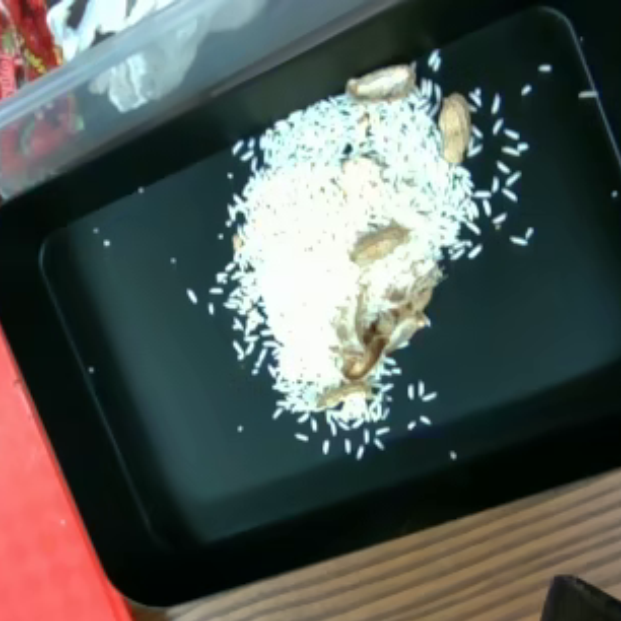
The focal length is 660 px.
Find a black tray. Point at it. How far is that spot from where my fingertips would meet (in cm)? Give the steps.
Where the fingertips would meet: at (221, 605), depth ≈ 9.5 cm
Black tray: at (597, 356), depth ≈ 27.2 cm
Forward = object depth − fingertip depth = 27.2 − 9.5 = 17.7 cm
Right of the fingertips ≈ 15.6 cm
Down from the fingertips ≈ -3.8 cm
Straight-line distance = √(forward² + right² + down²) = √(17.7² + 15.6² + (-3.8)²) = 23.9 cm
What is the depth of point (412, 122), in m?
0.272
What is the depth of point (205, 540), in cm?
31.5
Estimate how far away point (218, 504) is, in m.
0.311
